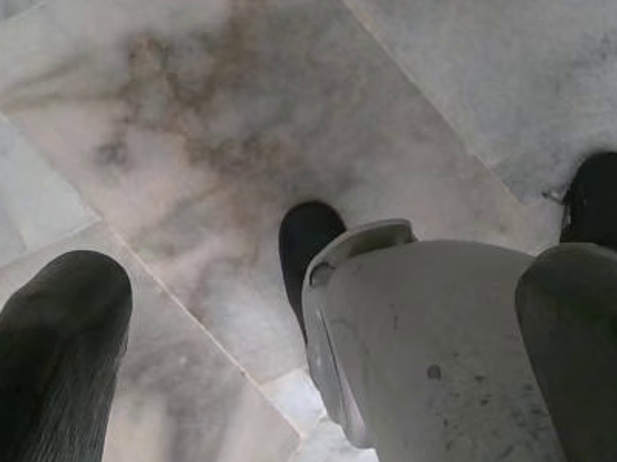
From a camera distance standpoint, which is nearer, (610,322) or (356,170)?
(610,322)

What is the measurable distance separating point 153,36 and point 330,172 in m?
0.212

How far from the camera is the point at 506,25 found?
23.54 inches

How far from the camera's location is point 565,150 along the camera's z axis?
0.613 m

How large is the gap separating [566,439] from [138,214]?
55.4cm

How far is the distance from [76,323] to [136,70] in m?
0.555

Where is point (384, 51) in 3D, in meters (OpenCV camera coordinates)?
(0.072, -0.169, 0.596)

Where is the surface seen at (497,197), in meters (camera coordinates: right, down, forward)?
(0.185, -0.032, 0.615)

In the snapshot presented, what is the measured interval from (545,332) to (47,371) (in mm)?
70

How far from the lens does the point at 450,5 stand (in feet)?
1.950

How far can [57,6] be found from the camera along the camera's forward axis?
578 mm

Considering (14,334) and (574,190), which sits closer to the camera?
(14,334)

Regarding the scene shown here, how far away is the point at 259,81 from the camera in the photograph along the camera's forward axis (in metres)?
0.593

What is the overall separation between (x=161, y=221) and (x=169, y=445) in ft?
0.762

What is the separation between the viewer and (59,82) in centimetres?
58.5

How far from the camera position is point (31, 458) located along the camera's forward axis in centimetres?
5.9

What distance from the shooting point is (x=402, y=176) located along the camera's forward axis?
609mm

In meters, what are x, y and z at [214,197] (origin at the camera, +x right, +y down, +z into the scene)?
(-0.092, -0.032, 0.602)

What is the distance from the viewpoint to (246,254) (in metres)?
0.608
